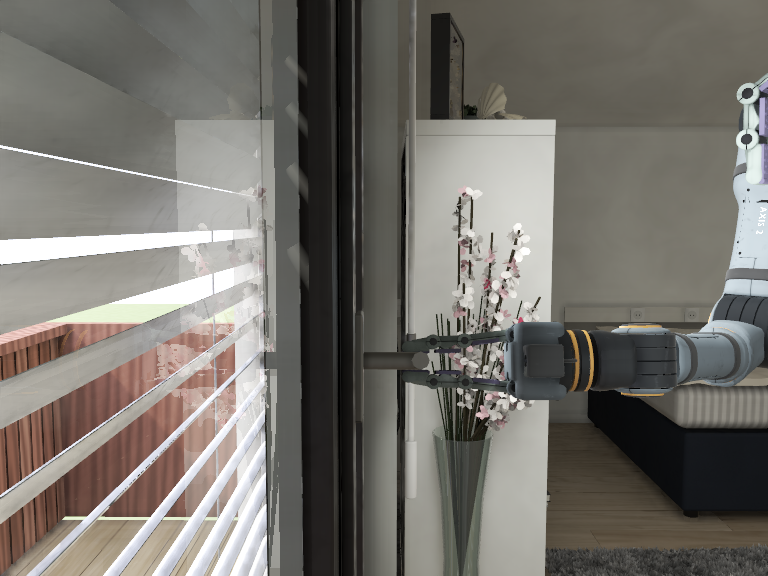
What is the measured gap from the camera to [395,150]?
49.46 inches

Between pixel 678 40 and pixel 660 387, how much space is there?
3.145 meters

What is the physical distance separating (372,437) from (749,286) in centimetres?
69.2

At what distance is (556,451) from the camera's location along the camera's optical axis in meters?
3.685

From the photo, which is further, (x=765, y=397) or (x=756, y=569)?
(x=765, y=397)

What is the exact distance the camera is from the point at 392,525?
4.335 feet

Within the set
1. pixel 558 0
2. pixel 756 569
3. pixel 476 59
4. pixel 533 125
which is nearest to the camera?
pixel 533 125

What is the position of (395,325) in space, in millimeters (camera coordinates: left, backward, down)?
(-21, -1286, 69)

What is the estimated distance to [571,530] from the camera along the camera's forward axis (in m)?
2.738

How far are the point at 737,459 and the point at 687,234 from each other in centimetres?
169.1

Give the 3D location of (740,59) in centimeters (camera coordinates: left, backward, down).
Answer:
(-177.4, -347.1, -113.7)

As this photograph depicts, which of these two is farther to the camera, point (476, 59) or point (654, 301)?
point (654, 301)

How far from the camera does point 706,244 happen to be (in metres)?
4.116

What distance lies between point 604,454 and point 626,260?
1176 mm

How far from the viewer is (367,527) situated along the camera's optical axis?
132.2cm

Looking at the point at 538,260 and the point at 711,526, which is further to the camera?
the point at 711,526

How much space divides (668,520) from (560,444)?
0.994 meters

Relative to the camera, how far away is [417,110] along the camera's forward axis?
12.884ft

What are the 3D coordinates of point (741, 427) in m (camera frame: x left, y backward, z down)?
(-1.449, -2.827, 0.565)

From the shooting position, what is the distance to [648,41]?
3334 millimetres

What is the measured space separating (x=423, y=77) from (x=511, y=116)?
68.14 inches

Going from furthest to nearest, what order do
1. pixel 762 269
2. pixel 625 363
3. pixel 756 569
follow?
pixel 756 569
pixel 762 269
pixel 625 363

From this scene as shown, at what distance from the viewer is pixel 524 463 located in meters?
1.904
